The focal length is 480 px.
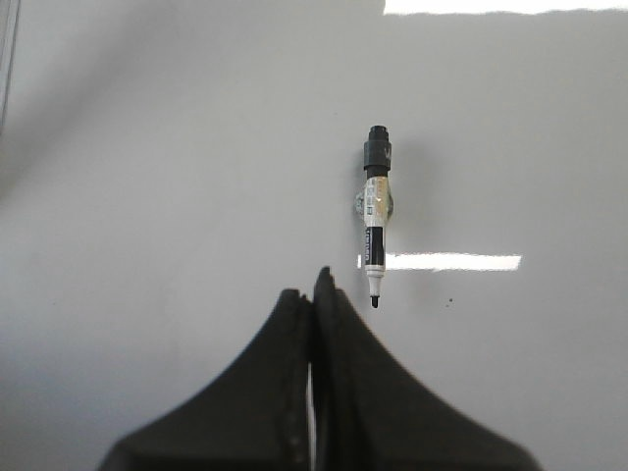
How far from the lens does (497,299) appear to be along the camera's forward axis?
36.2 centimetres

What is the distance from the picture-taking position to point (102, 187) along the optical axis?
0.38 meters

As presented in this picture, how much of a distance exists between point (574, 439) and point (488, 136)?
22.9cm

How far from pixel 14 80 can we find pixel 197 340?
261mm

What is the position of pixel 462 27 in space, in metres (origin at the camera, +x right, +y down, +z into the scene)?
(0.123, -0.154, 0.402)

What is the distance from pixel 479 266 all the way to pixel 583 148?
0.13m

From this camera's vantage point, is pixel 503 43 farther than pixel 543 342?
Yes

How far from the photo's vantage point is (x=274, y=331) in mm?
101

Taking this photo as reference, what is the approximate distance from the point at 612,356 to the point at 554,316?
0.158ft

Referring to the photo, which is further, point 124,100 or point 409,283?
point 124,100

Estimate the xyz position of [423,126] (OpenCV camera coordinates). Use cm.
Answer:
(8.7, -7.0, 38.8)

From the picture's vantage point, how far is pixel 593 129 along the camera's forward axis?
38.4 cm

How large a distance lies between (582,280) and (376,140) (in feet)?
0.61

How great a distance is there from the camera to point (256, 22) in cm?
40.7

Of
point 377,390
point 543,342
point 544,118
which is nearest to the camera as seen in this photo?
point 377,390

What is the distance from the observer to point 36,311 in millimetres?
364

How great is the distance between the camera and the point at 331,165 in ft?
1.26

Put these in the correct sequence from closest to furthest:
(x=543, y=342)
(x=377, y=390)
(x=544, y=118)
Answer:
(x=377, y=390), (x=543, y=342), (x=544, y=118)

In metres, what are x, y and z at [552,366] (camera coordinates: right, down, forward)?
(0.173, 0.111, 0.352)

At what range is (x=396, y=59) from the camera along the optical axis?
0.40 metres

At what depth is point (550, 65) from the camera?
15.52 inches

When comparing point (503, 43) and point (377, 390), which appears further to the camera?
point (503, 43)

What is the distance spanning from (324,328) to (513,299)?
0.30 meters
